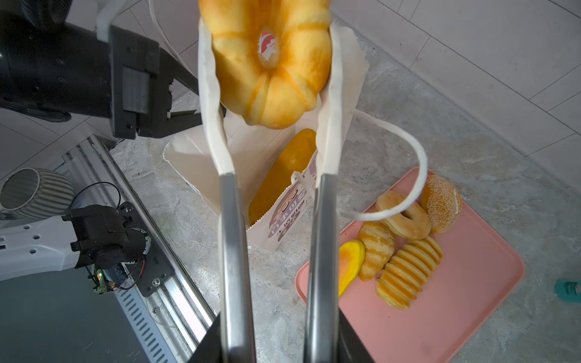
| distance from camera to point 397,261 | 38.3 centimetres |
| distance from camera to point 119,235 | 34.0 centimetres |
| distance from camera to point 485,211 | 43.0 centimetres |
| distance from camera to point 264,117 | 10.4 centimetres |
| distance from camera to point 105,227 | 32.9 centimetres |
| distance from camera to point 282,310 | 40.2 centimetres |
